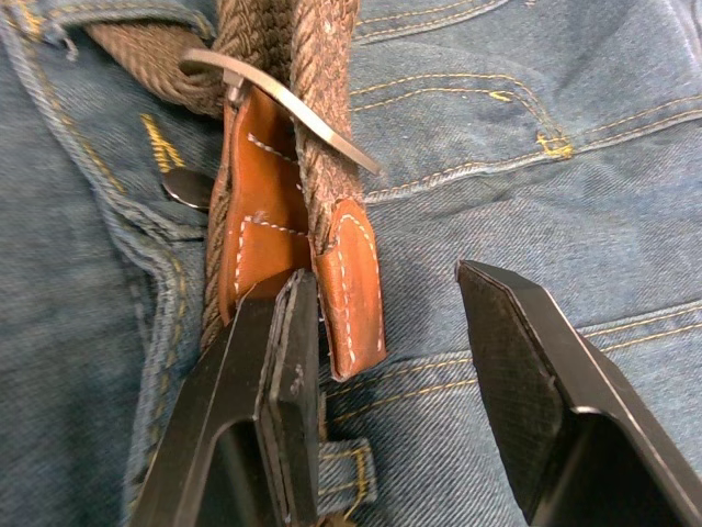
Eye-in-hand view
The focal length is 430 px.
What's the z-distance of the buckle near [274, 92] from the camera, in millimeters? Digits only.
83
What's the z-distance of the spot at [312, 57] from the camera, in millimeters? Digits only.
89
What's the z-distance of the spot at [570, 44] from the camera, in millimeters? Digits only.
194
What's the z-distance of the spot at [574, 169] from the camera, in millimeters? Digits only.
171
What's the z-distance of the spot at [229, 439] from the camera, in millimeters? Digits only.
55
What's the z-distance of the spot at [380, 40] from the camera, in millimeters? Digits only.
165
